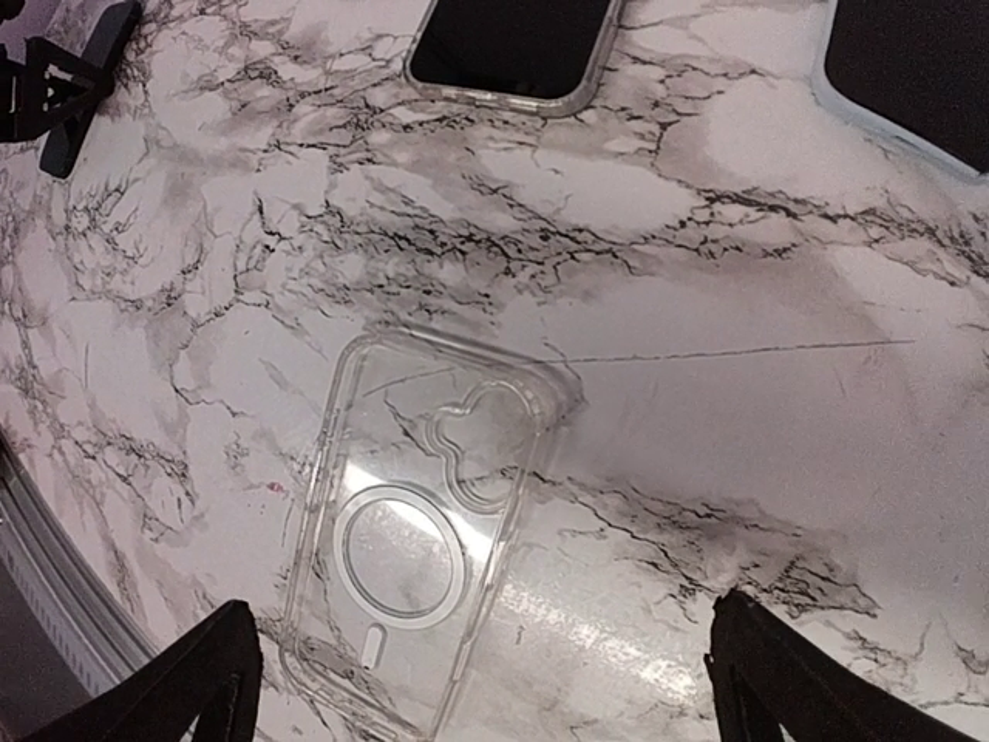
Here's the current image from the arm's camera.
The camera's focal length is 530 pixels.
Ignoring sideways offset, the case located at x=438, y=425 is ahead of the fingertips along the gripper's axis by 0.09 metres.
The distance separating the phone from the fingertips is 0.18 metres.
